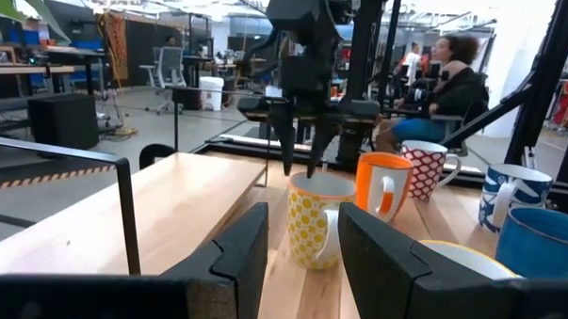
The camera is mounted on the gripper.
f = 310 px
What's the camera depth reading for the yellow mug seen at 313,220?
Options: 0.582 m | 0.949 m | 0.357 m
0.357 m
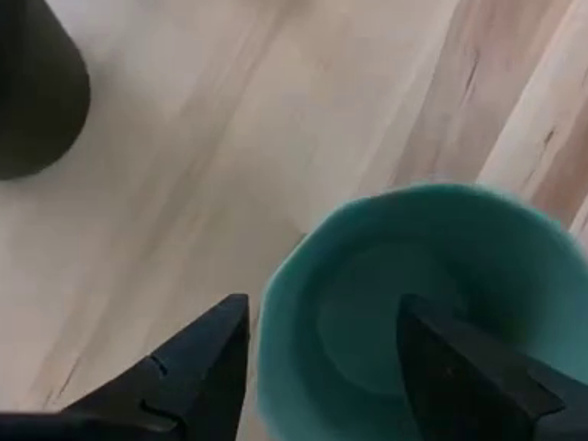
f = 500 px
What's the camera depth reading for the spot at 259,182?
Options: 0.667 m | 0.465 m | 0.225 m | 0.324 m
0.225 m
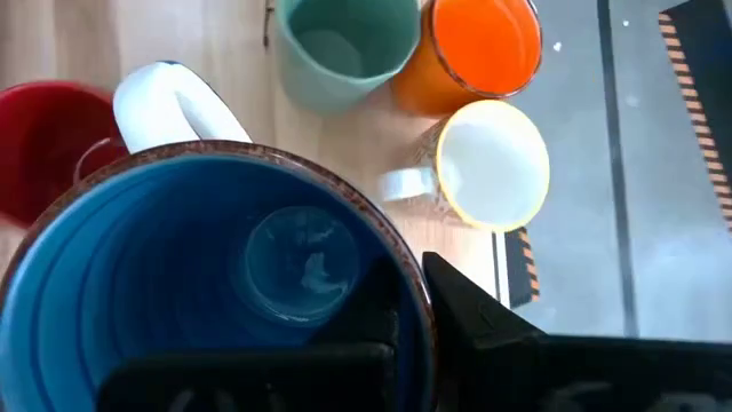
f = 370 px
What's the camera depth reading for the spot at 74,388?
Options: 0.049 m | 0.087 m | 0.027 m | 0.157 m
0.087 m
